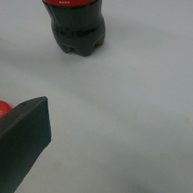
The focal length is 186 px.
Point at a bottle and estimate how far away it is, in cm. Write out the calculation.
Pixel: (77, 27)
Opposite edges: (51, 22), (104, 22)
Size in pixels = 104 - 51 = 53 px
Actual size ≈ 5.7 cm
Distance from the camera = focal length · actual size / size in pixels = 186 · 5.7 / 53 = 20.0 cm
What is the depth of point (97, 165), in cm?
14.8
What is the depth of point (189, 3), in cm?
30.6
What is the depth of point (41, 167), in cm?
14.6
